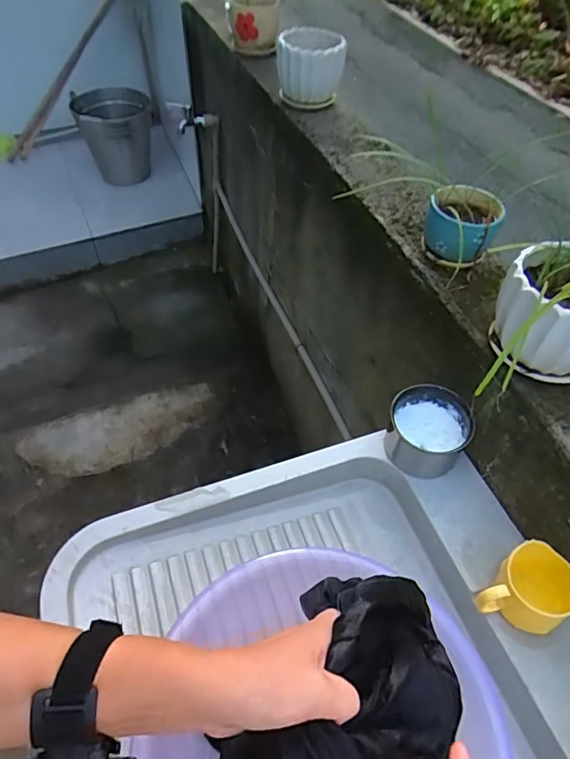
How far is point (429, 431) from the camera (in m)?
0.634
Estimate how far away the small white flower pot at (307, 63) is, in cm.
104.7
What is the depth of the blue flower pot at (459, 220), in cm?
67.0
